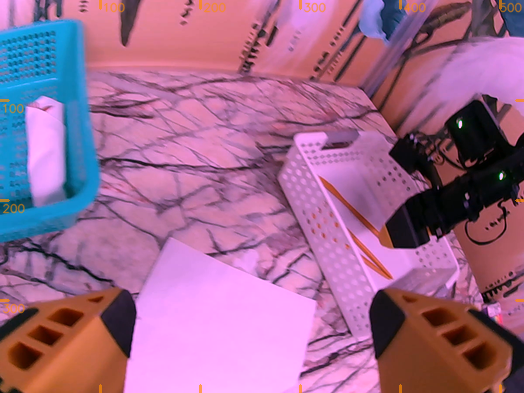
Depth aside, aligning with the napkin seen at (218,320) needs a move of 2.8 centimeters to the left and 19.6 centimeters down.
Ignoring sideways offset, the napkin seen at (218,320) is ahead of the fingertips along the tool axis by 11.4 centimeters.
